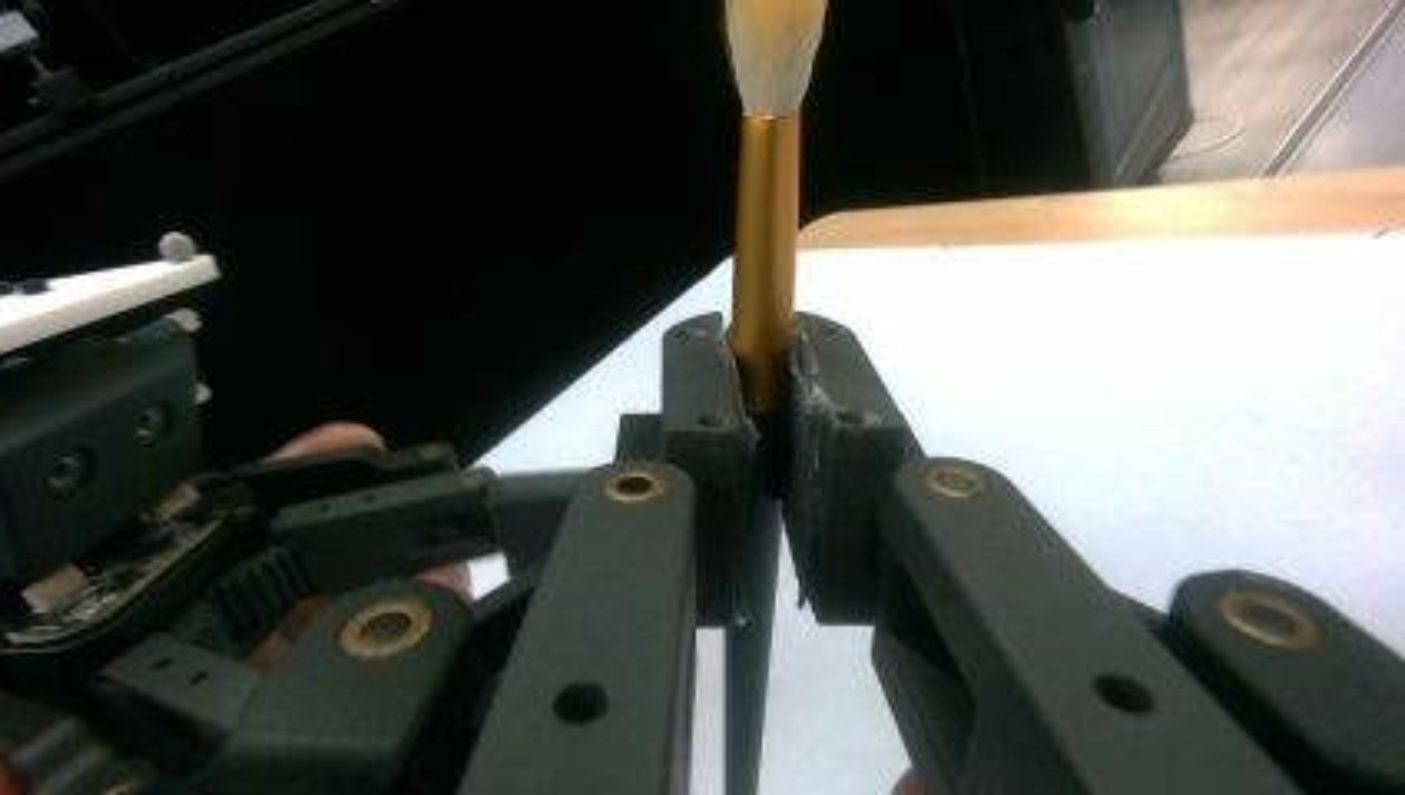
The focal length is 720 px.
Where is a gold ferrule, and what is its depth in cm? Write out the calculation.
Position in the image: (767, 180)
Edge pixels: (759, 409), (769, 117)
Size in the image = sqrt((769 - 759)^2 + (409 - 117)^2) = 292 px
Real size: about 4.1 cm
Depth = focal length * real size / size in the image = 720 * 4.1 / 292 = 10.1 cm
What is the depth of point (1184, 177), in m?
1.687
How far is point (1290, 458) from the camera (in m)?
0.226
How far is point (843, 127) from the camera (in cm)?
141.3
